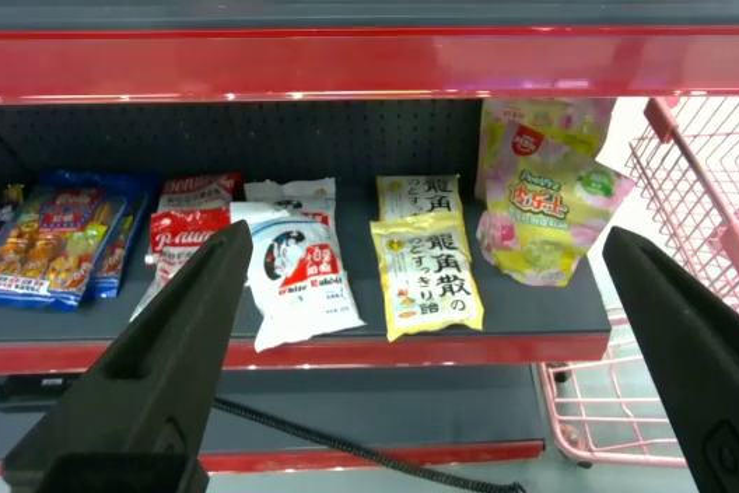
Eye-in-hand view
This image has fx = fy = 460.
The breadth of the yellow bag is about 0.121 m.
From where the picture was taken, the yellow bag is about 0.618 m away.
